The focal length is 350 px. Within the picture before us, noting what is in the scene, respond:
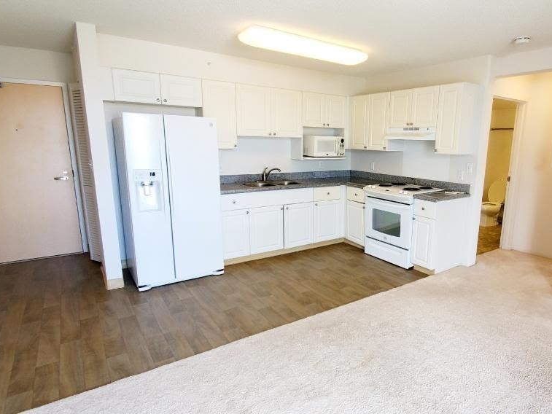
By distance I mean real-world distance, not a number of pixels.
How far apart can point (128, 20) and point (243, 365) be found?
2.84m

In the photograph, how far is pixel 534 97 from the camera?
3.95m

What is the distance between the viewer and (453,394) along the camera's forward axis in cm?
189

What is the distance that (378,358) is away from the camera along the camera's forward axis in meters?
2.30

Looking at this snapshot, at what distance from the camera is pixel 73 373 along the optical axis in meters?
2.47

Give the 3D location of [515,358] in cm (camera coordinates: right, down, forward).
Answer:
(165, 105, 213)

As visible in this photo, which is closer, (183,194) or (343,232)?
(183,194)

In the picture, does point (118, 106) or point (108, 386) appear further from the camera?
point (118, 106)

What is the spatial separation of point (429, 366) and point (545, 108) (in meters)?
3.73

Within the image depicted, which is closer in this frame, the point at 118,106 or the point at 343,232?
the point at 118,106

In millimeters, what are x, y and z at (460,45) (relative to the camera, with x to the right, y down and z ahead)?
(1784, -1563, 3078)

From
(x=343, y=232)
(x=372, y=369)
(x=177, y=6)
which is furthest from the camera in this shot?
(x=343, y=232)

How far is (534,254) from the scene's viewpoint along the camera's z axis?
4.10 meters

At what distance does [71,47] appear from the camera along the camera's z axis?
414cm

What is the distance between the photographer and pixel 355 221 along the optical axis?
4.62m

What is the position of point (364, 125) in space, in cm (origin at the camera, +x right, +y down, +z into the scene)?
(126, -114, 470)

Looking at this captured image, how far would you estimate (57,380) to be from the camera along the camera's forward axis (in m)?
2.42

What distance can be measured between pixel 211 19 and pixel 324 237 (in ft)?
9.53

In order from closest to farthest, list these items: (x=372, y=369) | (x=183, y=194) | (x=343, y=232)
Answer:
(x=372, y=369)
(x=183, y=194)
(x=343, y=232)

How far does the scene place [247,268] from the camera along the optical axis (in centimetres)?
416

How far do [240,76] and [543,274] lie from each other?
4.21 metres

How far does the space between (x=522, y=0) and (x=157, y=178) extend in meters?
3.29

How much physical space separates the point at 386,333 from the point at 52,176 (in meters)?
4.27
